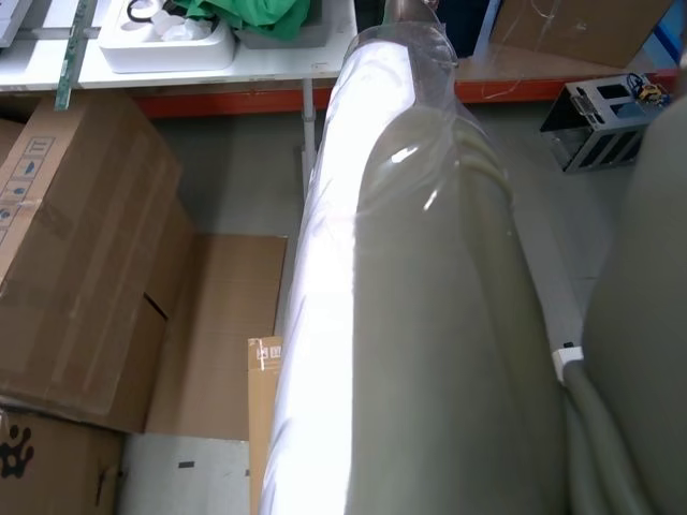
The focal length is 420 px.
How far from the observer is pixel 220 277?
4.464 feet

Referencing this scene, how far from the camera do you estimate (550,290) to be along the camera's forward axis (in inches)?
53.78

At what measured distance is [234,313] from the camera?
130.3cm

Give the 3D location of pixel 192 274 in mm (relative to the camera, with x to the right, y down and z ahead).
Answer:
(-496, 54, 1361)

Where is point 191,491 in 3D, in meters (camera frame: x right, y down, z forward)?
(-0.405, 0.614, 1.096)

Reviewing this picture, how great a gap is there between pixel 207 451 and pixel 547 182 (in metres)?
1.452

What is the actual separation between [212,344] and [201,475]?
351mm

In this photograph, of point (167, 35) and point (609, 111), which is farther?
point (609, 111)

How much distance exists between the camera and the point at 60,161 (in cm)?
71.3

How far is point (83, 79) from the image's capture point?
2.267 ft

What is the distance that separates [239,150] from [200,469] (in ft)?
3.620

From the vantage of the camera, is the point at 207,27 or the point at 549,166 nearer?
the point at 207,27

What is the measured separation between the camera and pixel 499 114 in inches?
68.04

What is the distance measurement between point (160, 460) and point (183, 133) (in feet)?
3.861

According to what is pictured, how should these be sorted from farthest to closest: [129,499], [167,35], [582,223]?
[582,223]
[129,499]
[167,35]

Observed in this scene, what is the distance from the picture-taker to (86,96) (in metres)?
0.782

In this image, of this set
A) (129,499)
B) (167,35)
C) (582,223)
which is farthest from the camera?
(582,223)

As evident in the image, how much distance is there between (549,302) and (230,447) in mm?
1056

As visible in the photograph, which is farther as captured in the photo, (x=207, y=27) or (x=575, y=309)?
(x=575, y=309)

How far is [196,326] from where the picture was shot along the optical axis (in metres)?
1.281

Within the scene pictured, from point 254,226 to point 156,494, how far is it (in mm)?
835

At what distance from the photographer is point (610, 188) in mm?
1558

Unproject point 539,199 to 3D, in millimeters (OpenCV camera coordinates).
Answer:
(705, -213, 1538)
